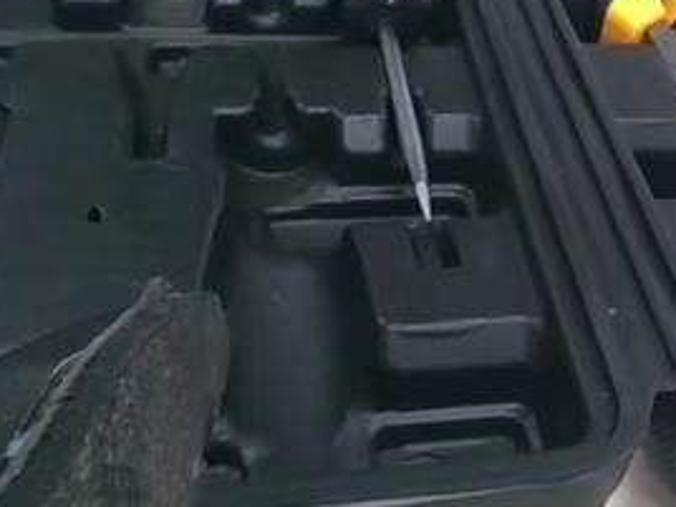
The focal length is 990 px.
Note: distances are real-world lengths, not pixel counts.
direct distance pixel [566, 230]–pixel [11, 394] ... 119 millimeters
pixel [566, 230] depth estimate ... 176 millimeters
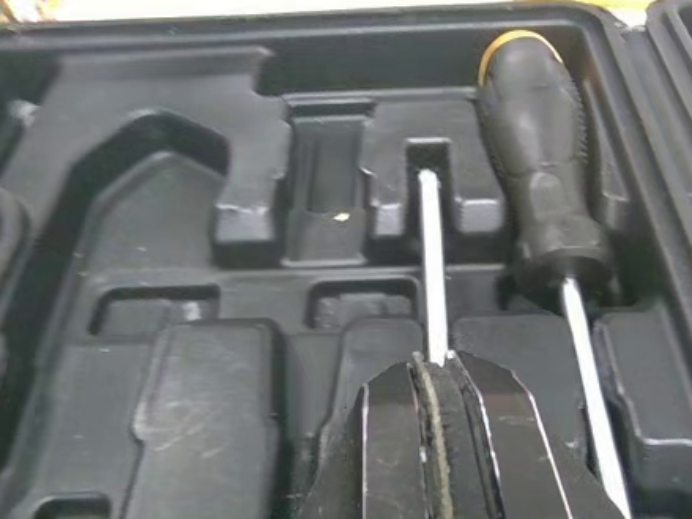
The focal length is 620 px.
direct distance pixel [328, 169]–pixel [55, 507] ... 93 millimeters
pixel [613, 242] depth estimate ... 120 millimeters
